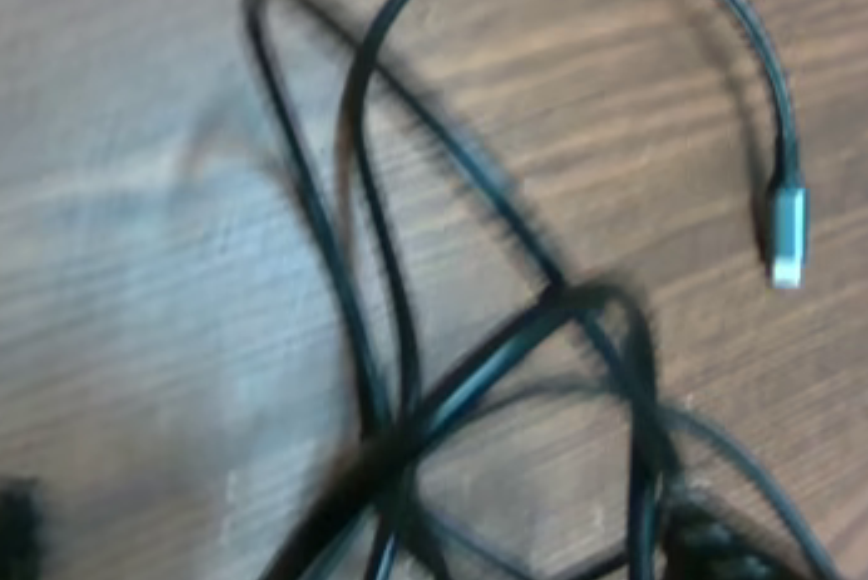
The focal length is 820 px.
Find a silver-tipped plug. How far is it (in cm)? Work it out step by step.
Position in the image: (781, 252)
Endpoints: (785, 288), (792, 188)
Span in the image = √((792 − 785)² + (288 − 188)²) = 100 px
Actual span ≈ 3.0 cm
Distance = focal length × actual span ÷ span in the image = 820 × 3.0 ÷ 100 = 24.6 cm
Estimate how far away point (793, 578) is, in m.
0.071
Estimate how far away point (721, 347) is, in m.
0.237
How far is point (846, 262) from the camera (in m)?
0.254
